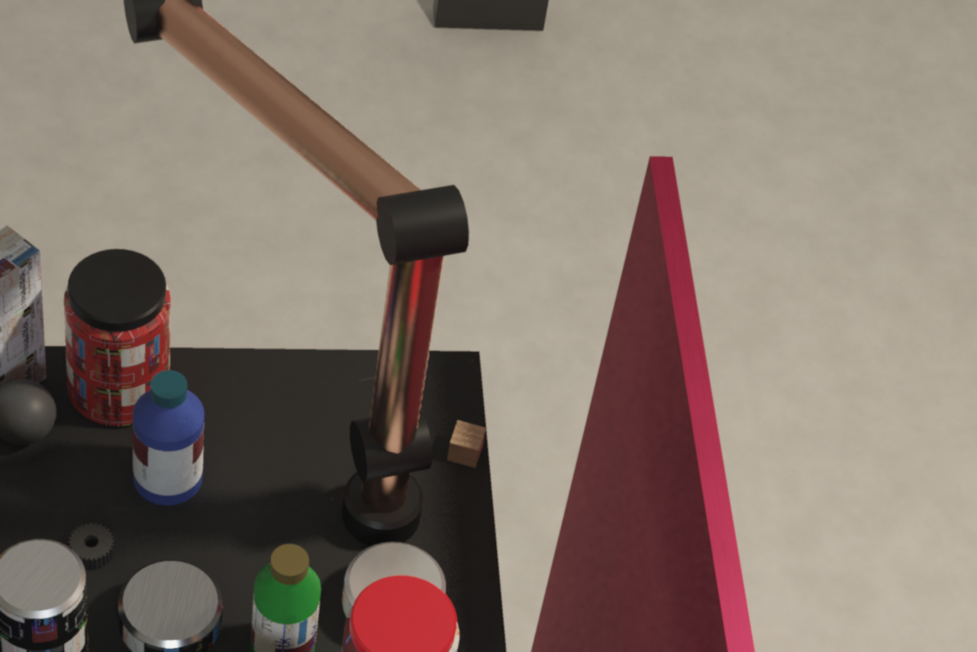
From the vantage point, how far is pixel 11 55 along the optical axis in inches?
131.94

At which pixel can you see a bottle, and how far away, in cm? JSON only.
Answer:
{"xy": [285, 603], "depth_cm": 186.2}

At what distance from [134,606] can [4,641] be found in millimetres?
112

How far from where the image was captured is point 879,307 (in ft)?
10.61

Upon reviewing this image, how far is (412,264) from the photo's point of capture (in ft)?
5.75

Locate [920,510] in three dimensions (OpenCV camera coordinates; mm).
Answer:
(553, 236, 3022)

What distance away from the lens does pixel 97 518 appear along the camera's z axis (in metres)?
2.01

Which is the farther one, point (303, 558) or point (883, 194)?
point (883, 194)

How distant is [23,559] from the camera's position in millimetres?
1850

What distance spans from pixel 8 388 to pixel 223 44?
0.37 meters

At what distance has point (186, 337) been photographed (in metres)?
3.07

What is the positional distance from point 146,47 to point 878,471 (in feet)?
3.96

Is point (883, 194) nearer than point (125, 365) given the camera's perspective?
No

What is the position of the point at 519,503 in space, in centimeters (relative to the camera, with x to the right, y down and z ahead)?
(3.9, 22.3, 295.9)

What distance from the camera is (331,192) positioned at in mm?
3255

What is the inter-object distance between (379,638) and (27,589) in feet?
0.92

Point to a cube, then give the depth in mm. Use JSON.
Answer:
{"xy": [466, 443], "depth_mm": 2074}

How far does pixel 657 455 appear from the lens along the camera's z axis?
195.3 centimetres

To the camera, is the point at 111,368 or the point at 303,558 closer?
the point at 303,558
